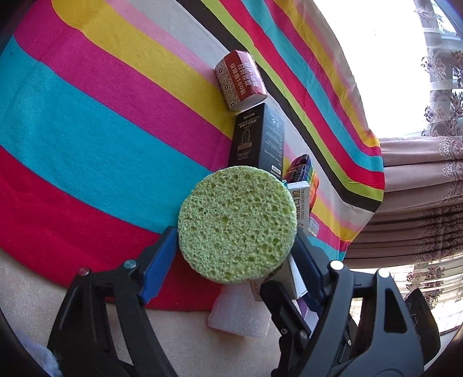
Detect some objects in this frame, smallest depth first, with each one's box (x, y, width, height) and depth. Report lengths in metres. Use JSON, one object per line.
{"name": "white box", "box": [250, 254, 57, 47], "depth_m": 0.103}
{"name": "translucent white plastic cup", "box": [208, 282, 63, 56], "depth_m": 0.109}
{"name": "black box", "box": [228, 103, 56, 77], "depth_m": 0.150}
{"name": "red and white box", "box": [215, 50, 53, 61], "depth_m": 0.151}
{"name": "white box", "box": [287, 181, 23, 54], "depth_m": 0.191}

